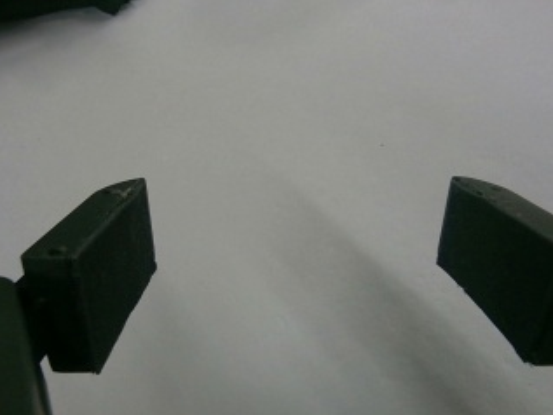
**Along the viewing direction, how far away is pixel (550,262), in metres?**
0.067 meters

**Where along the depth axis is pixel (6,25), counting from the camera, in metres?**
0.331 meters

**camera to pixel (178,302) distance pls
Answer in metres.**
0.157 meters

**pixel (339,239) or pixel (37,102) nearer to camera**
Pixel (339,239)

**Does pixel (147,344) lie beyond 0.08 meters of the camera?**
Yes

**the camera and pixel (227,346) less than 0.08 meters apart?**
No

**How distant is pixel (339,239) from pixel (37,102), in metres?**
0.234 meters

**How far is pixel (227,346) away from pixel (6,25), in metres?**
0.362 meters

